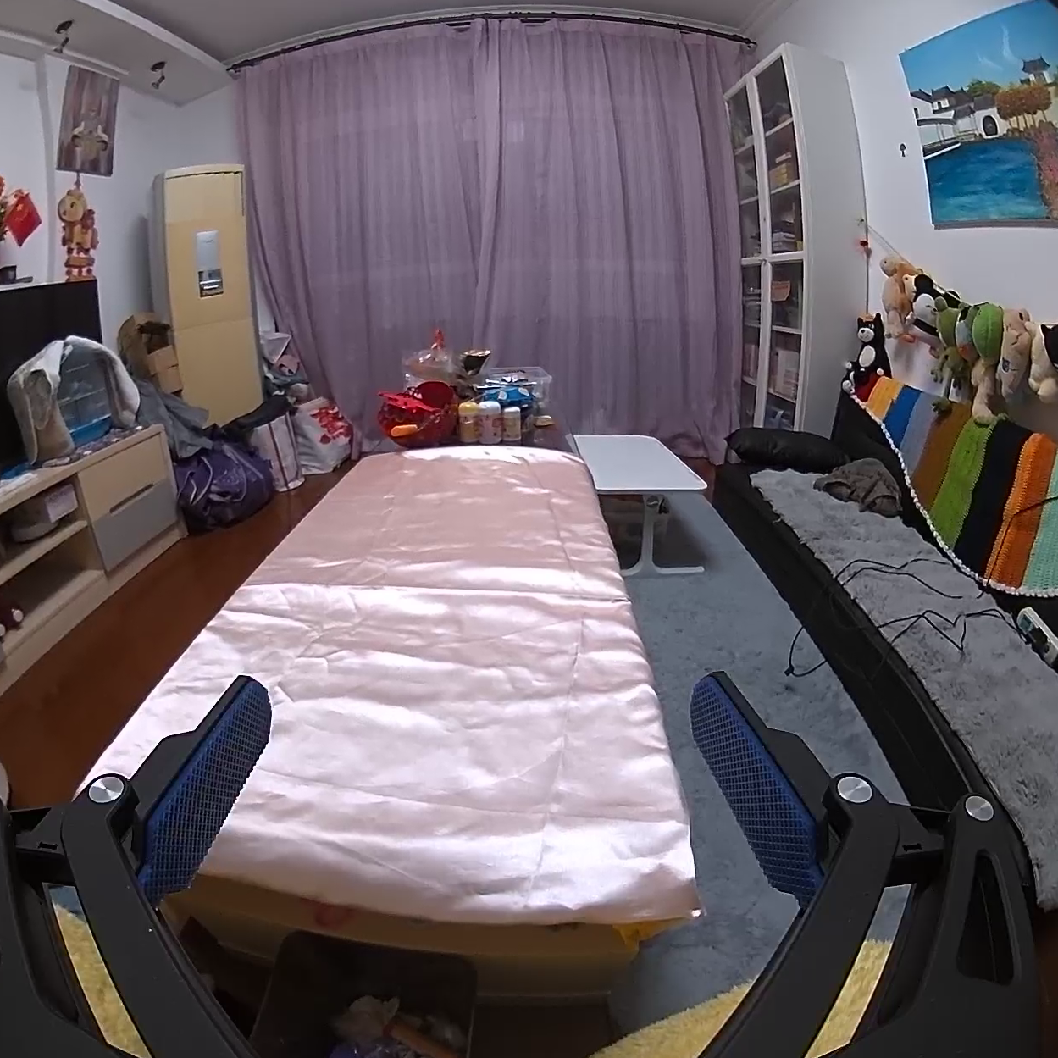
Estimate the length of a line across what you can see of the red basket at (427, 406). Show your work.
Actual span ≈ 20.0 cm
Edges: (380, 426), (455, 407)
Span in the image = √((455 − 380)² + (426 − 407)²) = 77 px
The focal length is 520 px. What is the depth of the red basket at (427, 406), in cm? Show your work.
Depth = focal length × actual span / span in the image = 520 × 20.0 / 77 = 135.1 cm
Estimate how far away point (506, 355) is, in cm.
242.3
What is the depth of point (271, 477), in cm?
219.8
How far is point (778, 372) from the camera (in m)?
1.880
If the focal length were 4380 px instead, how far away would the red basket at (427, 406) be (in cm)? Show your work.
Depth = focal length × actual span / span in the image = 4380 × 20.0 / 77 = 1137.7 cm
